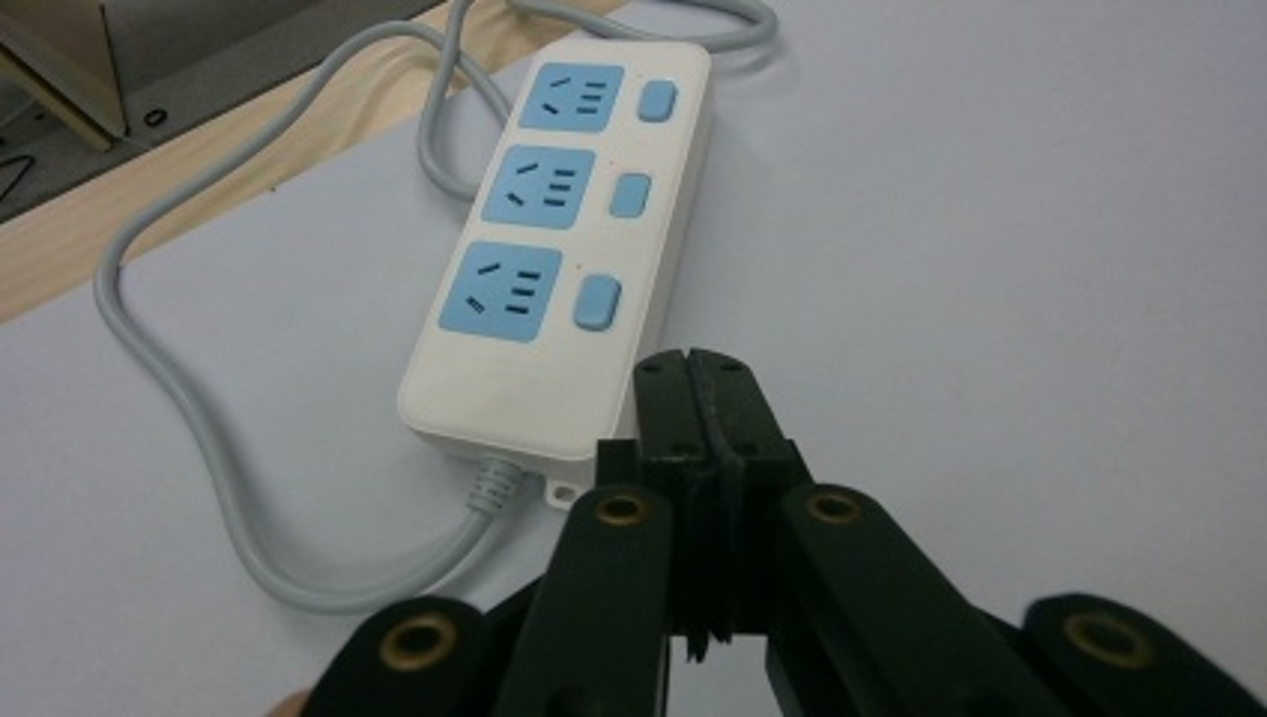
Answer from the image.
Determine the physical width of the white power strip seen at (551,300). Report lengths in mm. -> 73 mm.
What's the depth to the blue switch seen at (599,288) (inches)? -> 7.9 in.
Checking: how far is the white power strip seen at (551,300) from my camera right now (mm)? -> 204 mm.
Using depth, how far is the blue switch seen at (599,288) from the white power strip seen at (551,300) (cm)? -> 1.6 cm.
